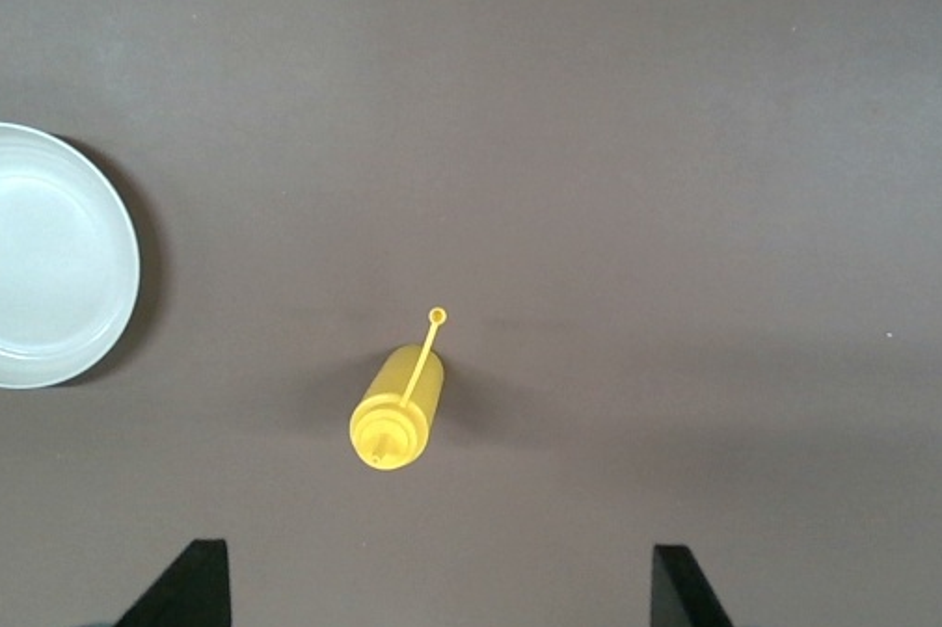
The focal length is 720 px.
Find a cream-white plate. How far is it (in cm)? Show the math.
Pixel: (15, 244)
Edge pixels: (16, 125), (16, 387)
Span in the image = 387 - 125 = 262 px
Actual span ≈ 19.9 cm
Depth = focal length · actual span / span in the image = 720 · 19.9 / 262 = 54.7 cm
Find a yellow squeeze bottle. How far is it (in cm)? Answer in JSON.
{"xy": [391, 417], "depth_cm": 42.3}
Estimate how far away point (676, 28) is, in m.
0.53
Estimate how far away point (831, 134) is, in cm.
54.3
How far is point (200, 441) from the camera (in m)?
0.58
